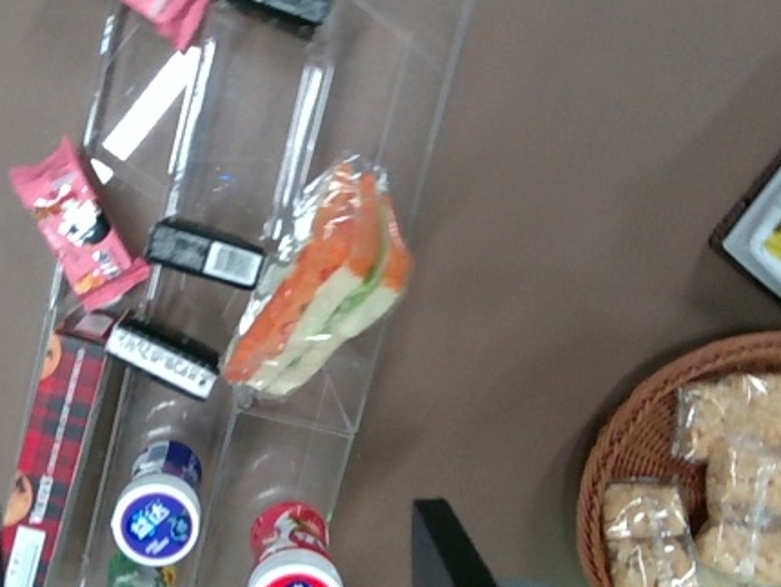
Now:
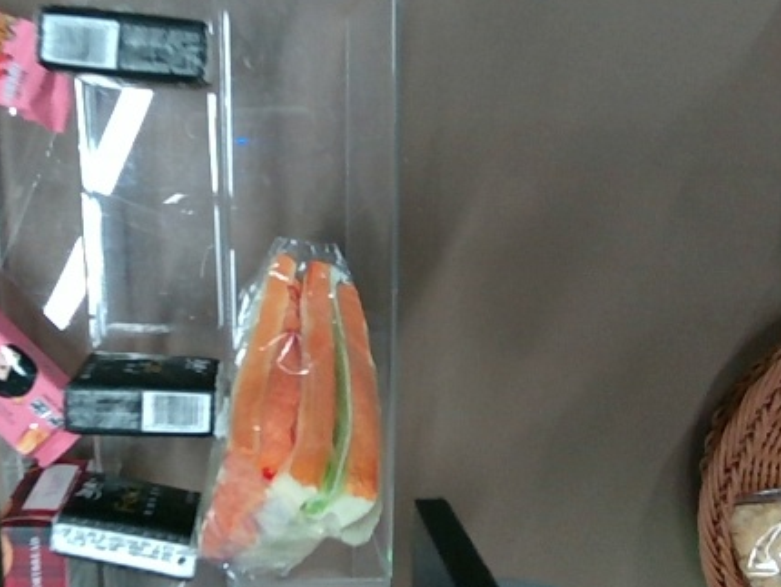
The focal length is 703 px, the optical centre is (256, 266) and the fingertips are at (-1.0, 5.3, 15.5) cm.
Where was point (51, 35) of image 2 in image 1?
out of view
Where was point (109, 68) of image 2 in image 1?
[258, 1]
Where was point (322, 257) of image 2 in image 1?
[371, 172]
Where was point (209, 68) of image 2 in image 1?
[329, 19]
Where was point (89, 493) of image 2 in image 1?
[141, 319]
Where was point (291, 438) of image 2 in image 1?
[347, 252]
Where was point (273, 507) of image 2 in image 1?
[318, 304]
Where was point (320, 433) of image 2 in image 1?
[367, 254]
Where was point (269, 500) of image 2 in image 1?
[317, 298]
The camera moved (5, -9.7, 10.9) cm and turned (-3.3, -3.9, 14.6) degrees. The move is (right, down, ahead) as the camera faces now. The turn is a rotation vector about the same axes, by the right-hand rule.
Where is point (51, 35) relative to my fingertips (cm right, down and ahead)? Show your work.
Match in image 1: out of view, so can't triangulate
Depth ≈ 30.4 cm
Right of the camera = (x − centre x) × depth ÷ focal length = (51 − 256) × 30.4 ÷ 703 = -8.9 cm
Down from the camera = (y − centre y) × depth ÷ focal length = (35 − 266) × 30.4 ÷ 703 = -10.0 cm
From the fingertips = (right, down, depth) − fingertips = (-8.9, -10.0, 30.4) − (-1.0, 5.3, 15.5) = (-7.9, -15.3, 14.9) cm
Between the fingers? no
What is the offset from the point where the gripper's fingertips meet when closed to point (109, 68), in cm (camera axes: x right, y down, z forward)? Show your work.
Match in image 1: (258, 1)
Lens distortion: small
Without the rotation = (258, 1) rotated by (3.3, 3.9, -14.6) degrees = (232, -43)
Disparity in x = 232 − 109 = 123 px
Pixels from centre = 232 − 256 = -24 px
Depth = (focal length × move right − pixels from centre × move ahead) ÷ disparity = (703 × 5 − (-24) × 10.9) ÷ 123 = (3515 − (-261.6)) ÷ 123 = 3776.6 ÷ 123 = 30.7 cm
Right of the camera = (x − centre x) × depth ÷ focal length = (109 − 256) × 30.7 ÷ 703 = -6.4 cm
Down from the camera = (y − centre y) × depth ÷ focal length = (68 − 266) × 30.7 ÷ 703 = -8.6 cm
From the fingertips = (right, down, depth) − fingertips = (-6.4, -8.6, 30.7) − (-1.0, 5.3, 15.5) = (-5.4, -13.9, 15.2) cm
Between the fingers? no
